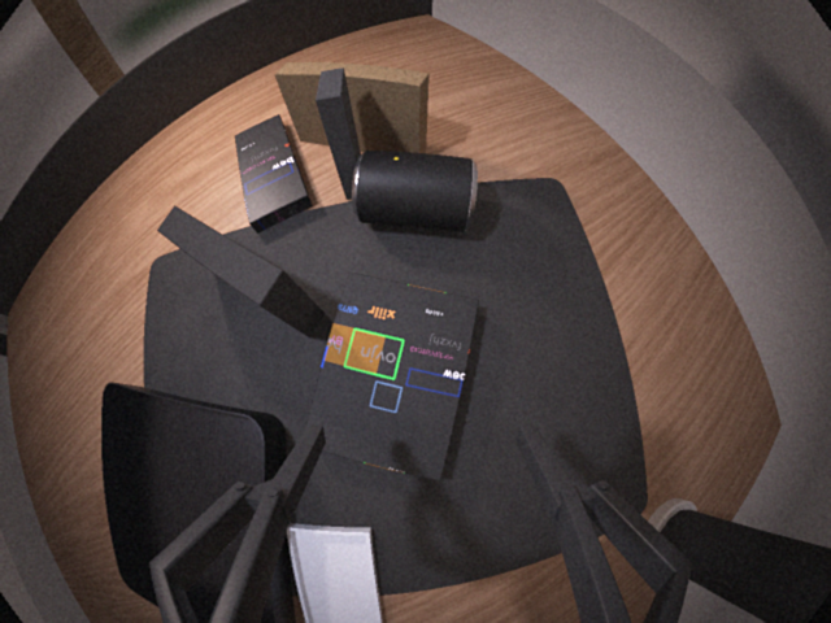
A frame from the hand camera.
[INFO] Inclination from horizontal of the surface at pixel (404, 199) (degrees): 53
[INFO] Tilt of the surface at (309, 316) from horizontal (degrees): 90
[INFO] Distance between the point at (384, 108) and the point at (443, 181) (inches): 4
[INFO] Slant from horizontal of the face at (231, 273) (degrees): 0
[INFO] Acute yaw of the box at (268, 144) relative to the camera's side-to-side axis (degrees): 65
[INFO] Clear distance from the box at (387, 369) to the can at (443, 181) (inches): 2
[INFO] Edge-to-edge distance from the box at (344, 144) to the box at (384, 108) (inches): 1
